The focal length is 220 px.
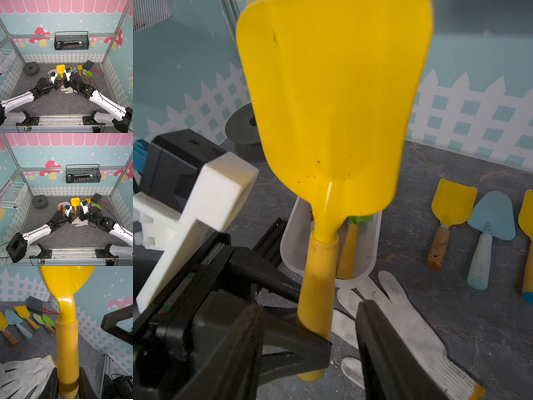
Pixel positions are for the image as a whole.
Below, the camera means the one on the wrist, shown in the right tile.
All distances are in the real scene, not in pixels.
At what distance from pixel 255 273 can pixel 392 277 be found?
1.011 ft

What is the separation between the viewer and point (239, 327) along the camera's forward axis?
80 mm

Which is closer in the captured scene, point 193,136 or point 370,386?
point 370,386

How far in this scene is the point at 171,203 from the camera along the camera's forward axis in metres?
0.10

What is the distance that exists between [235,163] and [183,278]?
0.08m

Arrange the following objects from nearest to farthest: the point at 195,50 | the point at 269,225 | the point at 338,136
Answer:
the point at 338,136
the point at 269,225
the point at 195,50

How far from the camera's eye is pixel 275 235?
45.7cm

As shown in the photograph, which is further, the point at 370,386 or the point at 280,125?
the point at 280,125

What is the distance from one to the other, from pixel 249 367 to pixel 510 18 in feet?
1.88

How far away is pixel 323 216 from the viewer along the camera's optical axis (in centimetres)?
12.2

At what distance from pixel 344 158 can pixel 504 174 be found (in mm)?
554

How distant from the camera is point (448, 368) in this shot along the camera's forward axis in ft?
1.09

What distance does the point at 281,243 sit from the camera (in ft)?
1.28

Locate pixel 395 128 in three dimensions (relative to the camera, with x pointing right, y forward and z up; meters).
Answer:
(0.023, 0.087, 0.025)

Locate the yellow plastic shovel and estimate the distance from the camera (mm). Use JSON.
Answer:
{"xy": [334, 114], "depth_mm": 94}

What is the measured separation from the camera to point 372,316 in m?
0.09

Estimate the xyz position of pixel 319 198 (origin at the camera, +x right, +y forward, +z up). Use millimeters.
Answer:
(-8, 119, 1)

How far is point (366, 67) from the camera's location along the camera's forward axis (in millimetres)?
79
